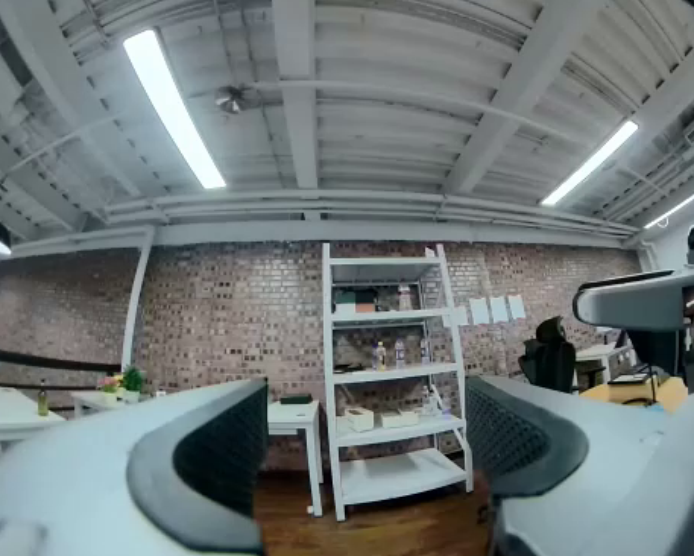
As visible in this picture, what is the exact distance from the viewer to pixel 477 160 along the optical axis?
1733 mm

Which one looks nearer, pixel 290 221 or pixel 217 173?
pixel 217 173

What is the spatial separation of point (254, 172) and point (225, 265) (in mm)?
993

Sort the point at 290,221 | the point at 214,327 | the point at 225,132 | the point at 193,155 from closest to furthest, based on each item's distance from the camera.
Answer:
the point at 193,155
the point at 225,132
the point at 214,327
the point at 290,221

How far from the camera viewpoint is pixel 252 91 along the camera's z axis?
137.2 centimetres

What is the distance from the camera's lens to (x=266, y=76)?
126.7 centimetres

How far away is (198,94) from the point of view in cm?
129.8

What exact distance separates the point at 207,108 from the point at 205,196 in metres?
0.77

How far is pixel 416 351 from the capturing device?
2.10 m

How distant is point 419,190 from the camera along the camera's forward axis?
2.54 m

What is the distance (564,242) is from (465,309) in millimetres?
2403

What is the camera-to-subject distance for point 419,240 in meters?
2.52

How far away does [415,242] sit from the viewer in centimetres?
252.9

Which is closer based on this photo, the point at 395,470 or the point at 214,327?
the point at 395,470

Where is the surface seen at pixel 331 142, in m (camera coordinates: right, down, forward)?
(-0.158, -1.230, 1.894)

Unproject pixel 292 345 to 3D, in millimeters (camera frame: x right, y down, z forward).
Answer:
(-507, 621, 2066)

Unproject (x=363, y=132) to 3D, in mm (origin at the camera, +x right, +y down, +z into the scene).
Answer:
(124, -1275, 1799)

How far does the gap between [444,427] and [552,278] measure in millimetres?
2690

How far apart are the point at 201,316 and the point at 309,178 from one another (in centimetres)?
166.6

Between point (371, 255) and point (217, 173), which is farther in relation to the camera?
point (371, 255)

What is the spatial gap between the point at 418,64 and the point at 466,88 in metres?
0.47

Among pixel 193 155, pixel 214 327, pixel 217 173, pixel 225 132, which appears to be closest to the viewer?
pixel 193 155

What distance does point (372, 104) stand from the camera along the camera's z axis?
152.3 centimetres
